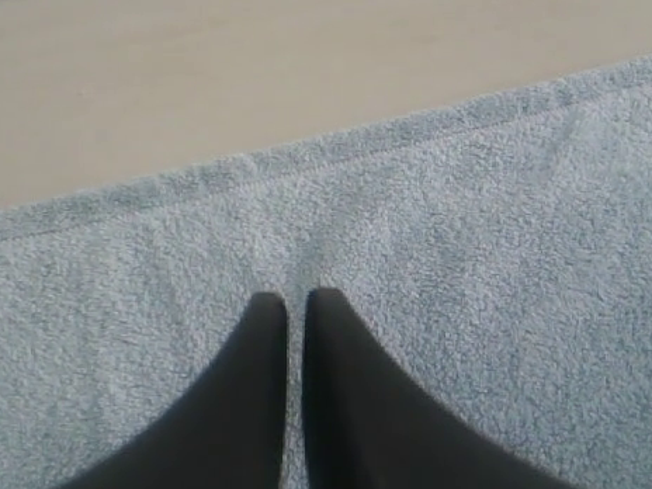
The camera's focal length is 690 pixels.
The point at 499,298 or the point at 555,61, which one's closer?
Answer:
The point at 499,298
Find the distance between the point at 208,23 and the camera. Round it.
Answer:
0.37 m
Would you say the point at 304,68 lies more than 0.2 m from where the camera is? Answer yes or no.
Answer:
Yes
